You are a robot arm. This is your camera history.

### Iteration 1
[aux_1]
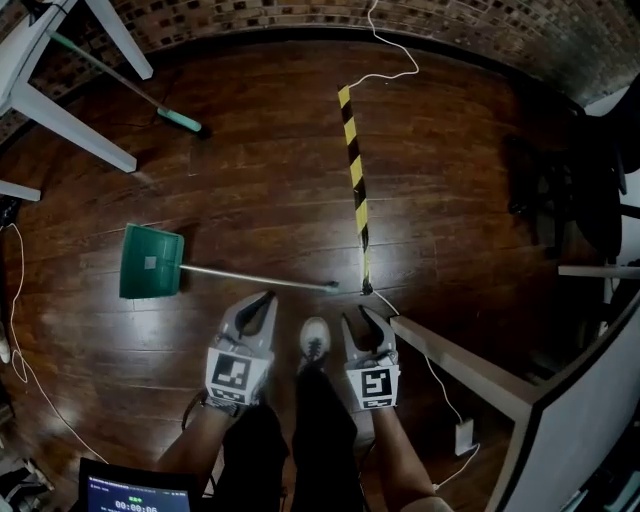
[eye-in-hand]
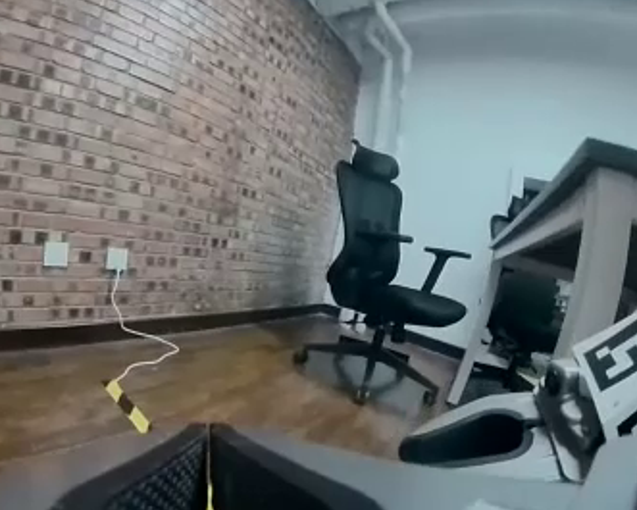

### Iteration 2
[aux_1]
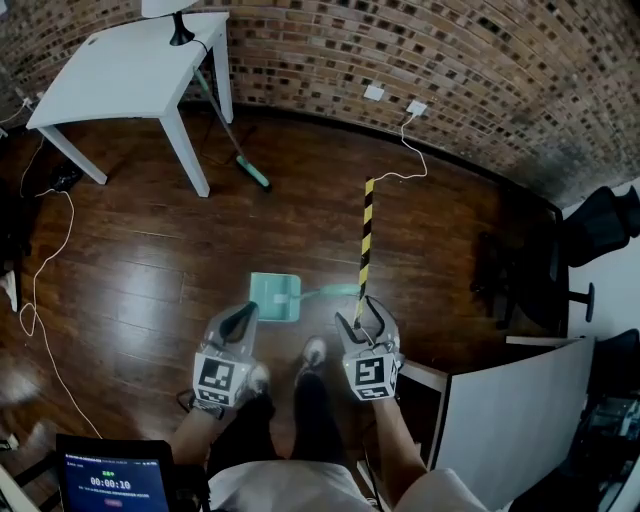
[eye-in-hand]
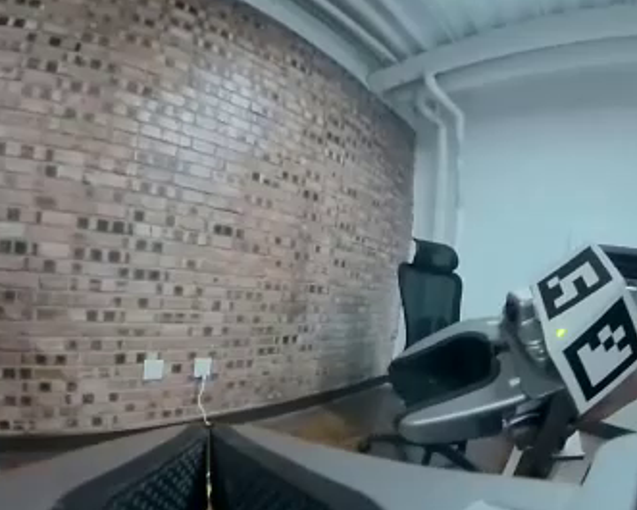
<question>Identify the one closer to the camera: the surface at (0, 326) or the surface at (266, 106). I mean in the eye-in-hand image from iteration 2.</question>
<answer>surface at (0, 326)</answer>
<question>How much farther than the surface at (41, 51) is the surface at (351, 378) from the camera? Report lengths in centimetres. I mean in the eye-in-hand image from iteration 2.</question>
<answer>160.7</answer>
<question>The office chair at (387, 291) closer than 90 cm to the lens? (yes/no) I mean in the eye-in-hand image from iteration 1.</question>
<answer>no</answer>
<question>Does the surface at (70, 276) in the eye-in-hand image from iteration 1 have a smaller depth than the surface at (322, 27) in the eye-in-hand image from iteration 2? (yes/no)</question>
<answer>yes</answer>
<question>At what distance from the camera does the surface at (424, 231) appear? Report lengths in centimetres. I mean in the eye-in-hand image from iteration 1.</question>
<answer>238.7</answer>
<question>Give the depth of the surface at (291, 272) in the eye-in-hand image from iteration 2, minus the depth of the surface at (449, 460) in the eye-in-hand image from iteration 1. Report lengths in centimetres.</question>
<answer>147.8</answer>
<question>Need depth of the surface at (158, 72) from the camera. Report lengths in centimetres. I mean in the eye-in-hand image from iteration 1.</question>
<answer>102.2</answer>
